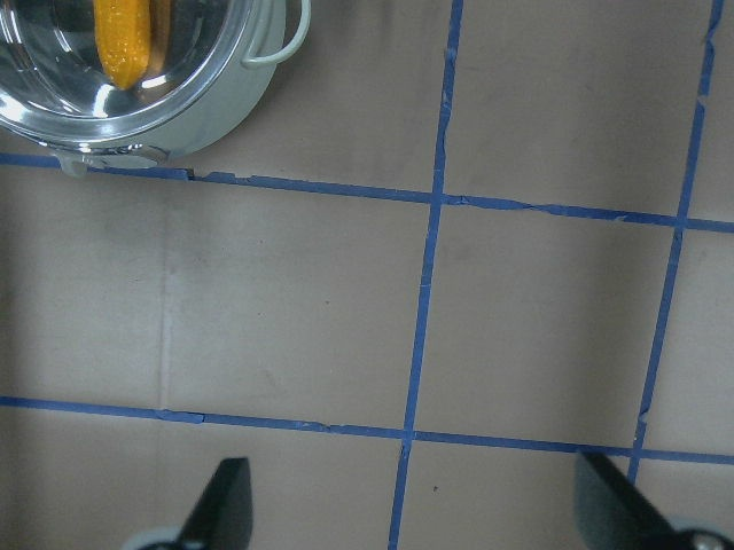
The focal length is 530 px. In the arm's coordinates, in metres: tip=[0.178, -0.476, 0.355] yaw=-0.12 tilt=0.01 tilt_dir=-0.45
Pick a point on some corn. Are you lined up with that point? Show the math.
Corn: at (120, 20)
Where the gripper would land: (379, 299)
Offset right in the picture ≈ -0.193 m
Offset up in the picture ≈ 0.229 m
Picture right, in the arm's axes = (cos(yaw), sin(yaw)) = (cos(-0.12), sin(-0.12)) = (0.993, -0.120)
Picture up, in the arm's axes = (-sin(yaw), cos(yaw)) = (0.120, 0.993)
Move = offset right × picture right + offset up × picture up = -0.193 × (0.993, -0.120) + 0.229 × (0.120, 0.993) = (-0.164, 0.251) m
Target = tip + move = (0.178, -0.476) + (-0.164, 0.251) = (0.014, -0.225) m
Distance to move = √((-0.164)² + 0.251²) = 0.300 m
Lined up (within 0.02 m)? 0.300 ≥ 0.02, so no
